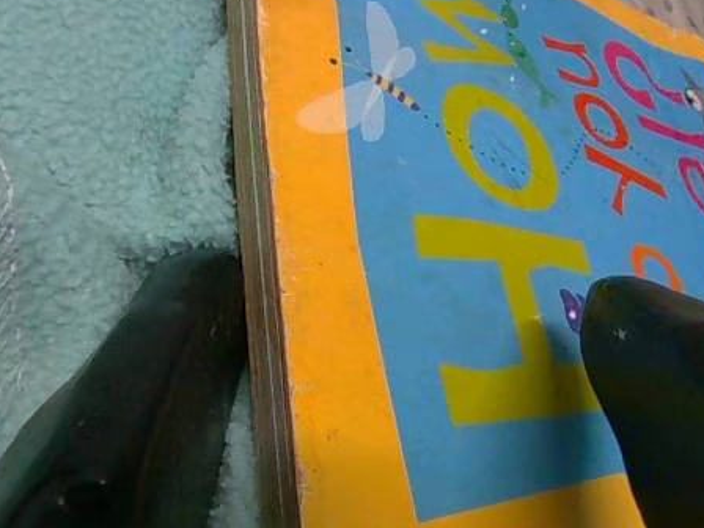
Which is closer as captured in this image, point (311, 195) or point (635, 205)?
point (311, 195)

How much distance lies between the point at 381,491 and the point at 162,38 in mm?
82

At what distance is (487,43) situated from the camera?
138mm

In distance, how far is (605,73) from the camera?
6.47 inches

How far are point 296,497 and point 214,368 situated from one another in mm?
19

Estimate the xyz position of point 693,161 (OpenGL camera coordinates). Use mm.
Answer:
(95, 29, -173)

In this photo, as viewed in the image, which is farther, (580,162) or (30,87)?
(580,162)

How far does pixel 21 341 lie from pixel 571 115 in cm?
12.3

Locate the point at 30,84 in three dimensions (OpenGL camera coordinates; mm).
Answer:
(-48, 27, -97)

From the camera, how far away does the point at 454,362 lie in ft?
0.319

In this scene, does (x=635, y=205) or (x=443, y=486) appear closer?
(x=443, y=486)

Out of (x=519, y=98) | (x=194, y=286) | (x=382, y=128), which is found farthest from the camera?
(x=519, y=98)

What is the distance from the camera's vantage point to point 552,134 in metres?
0.140

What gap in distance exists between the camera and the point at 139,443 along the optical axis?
62 mm

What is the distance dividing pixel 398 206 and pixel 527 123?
0.160 feet

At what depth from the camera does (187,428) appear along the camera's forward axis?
7.3 cm

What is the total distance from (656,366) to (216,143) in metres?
0.071

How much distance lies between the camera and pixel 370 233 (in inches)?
3.87

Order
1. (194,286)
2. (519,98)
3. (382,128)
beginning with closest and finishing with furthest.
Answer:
(194,286) < (382,128) < (519,98)

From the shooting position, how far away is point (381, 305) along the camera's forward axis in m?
0.094

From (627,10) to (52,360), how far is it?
19.3cm

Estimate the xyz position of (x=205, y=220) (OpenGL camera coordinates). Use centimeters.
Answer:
(-2.2, 0.6, -9.7)

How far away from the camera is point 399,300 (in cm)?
9.6
